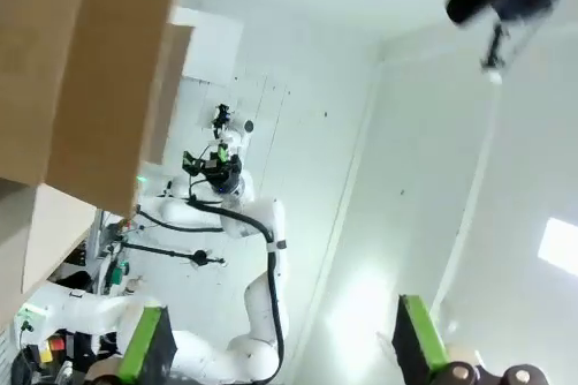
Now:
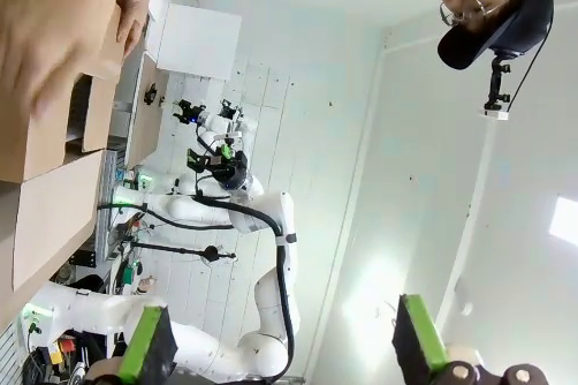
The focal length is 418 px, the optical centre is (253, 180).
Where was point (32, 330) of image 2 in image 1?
[25, 328]
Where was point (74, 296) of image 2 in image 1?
[68, 296]
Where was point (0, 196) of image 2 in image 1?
[8, 195]
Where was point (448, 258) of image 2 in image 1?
[435, 274]
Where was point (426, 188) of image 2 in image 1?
[417, 203]
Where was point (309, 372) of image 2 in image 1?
[289, 382]
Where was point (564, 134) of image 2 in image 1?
[558, 157]
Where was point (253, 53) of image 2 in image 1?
[252, 60]
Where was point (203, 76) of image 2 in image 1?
[202, 80]
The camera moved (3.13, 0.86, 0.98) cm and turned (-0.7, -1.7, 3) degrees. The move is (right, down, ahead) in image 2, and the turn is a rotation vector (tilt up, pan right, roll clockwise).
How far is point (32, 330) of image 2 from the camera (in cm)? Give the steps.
Same point in image 1: (25, 328)
Lens distortion: too large to triangulate
Depth by eye ≈ 93.3 cm
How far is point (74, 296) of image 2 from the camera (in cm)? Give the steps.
Same point in image 1: (68, 296)
Lens distortion: too large to triangulate
Depth by eye ≈ 98.1 cm
